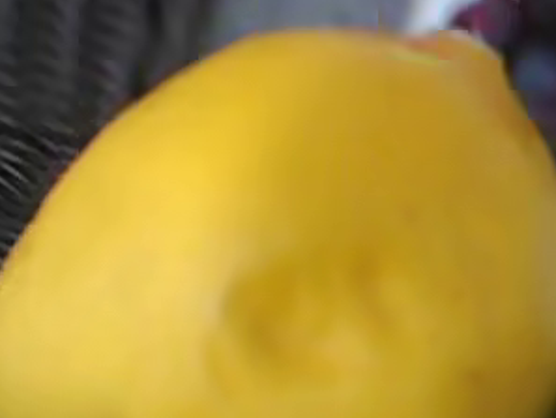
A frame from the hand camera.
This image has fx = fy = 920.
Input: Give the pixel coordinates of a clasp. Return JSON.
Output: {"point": null}
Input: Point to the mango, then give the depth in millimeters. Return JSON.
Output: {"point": [278, 343], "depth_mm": 77}
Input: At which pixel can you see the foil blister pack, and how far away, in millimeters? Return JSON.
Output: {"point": null, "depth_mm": null}
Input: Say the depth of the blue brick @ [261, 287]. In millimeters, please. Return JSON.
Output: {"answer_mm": null}
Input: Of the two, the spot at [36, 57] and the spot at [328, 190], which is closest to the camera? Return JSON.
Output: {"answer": "spot at [328, 190]"}
